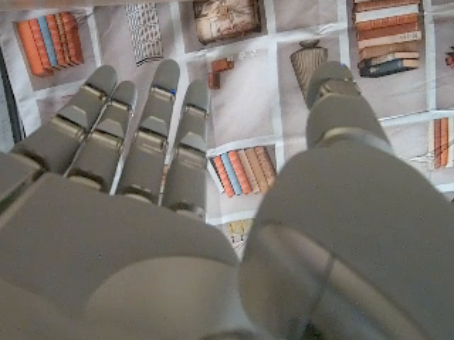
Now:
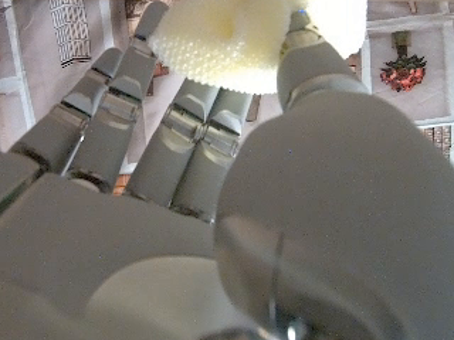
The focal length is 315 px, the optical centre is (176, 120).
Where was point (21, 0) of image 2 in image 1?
[102, 8]
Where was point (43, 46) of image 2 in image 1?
[121, 48]
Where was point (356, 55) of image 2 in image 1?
[420, 41]
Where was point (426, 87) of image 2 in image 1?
out of view
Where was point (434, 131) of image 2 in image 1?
out of view
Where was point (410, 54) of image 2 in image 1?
out of view
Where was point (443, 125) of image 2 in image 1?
out of view
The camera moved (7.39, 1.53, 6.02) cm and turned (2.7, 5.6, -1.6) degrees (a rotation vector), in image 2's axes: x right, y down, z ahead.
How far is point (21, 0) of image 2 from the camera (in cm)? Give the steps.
Match in image 1: (102, 8)
Lens distortion: small, but non-square pixels can throw off triangulation
Estimated depth: about 58.4 cm
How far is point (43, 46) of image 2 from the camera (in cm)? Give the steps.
Match in image 1: (121, 48)
Lens distortion: small, but non-square pixels can throw off triangulation
Estimated depth: about 59.9 cm
